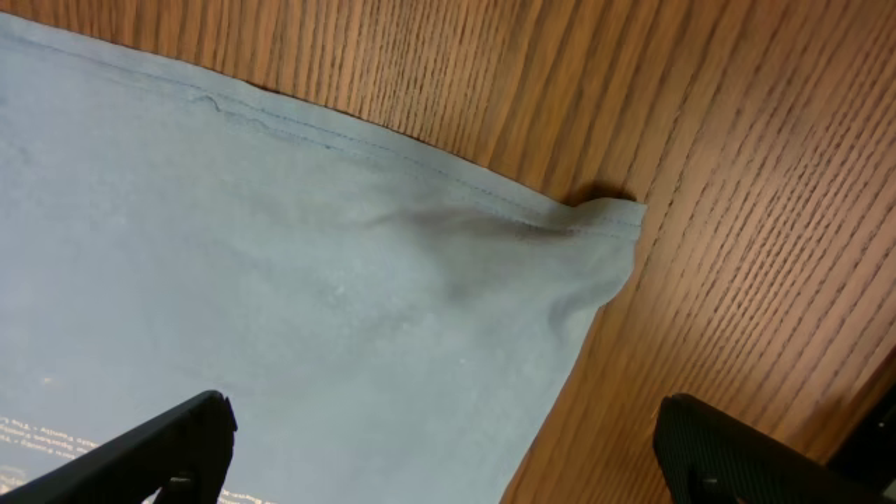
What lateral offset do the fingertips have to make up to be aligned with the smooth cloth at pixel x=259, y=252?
9.0 centimeters left
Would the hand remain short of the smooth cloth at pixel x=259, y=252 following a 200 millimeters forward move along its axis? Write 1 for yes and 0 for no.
0
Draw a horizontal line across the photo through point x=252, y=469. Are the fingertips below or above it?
above
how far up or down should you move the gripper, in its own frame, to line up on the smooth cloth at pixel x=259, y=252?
2.1 centimeters down
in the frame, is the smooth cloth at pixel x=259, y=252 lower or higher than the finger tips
higher
